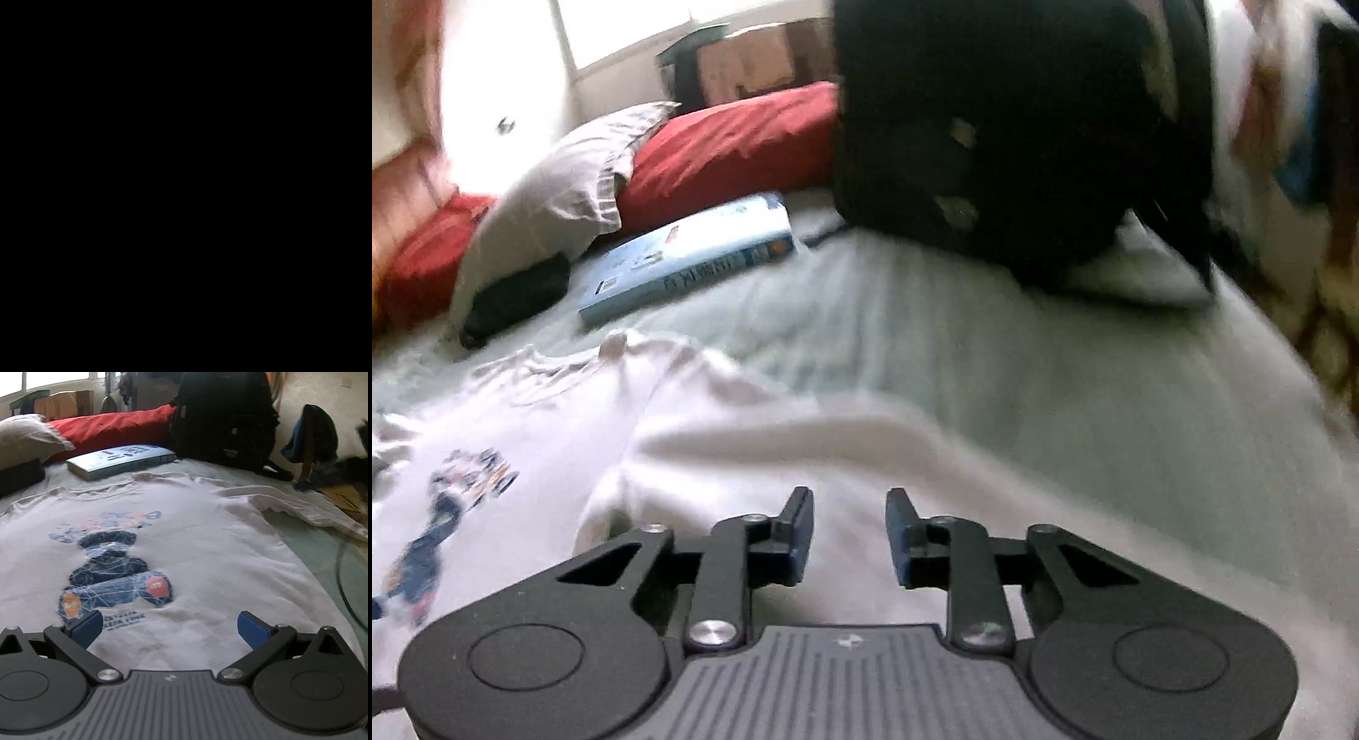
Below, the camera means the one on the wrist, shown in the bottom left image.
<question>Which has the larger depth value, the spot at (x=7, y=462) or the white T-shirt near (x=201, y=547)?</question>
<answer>spot at (x=7, y=462)</answer>
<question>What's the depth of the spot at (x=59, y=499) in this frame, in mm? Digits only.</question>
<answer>320</answer>
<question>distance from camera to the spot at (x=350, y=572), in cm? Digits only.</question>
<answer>25.4</answer>
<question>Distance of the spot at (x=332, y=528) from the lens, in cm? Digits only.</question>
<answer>36.1</answer>
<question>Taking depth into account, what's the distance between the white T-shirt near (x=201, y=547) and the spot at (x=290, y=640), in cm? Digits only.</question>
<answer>16.7</answer>
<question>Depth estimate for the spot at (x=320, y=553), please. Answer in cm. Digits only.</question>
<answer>27.7</answer>
